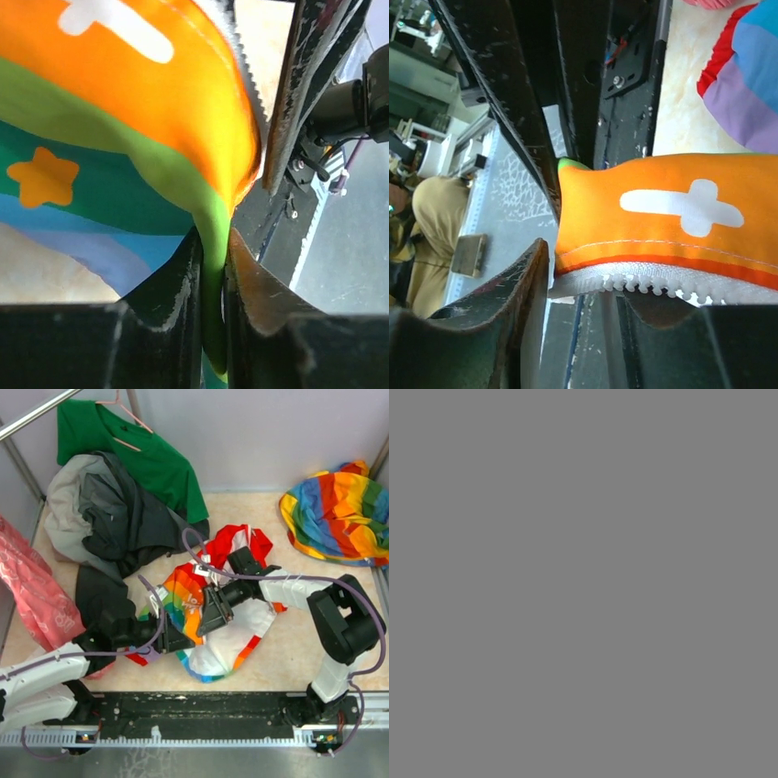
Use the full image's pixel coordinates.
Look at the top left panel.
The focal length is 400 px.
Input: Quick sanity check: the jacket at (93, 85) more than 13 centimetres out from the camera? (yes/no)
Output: no
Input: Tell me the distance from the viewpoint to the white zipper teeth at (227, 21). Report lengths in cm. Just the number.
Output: 10.6
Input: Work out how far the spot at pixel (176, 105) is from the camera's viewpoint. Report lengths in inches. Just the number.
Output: 3.9
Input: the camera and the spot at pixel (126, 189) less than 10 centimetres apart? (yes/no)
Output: no
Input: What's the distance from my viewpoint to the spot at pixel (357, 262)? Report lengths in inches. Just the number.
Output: 20.6
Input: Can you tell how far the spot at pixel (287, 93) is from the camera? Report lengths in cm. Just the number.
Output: 11.3
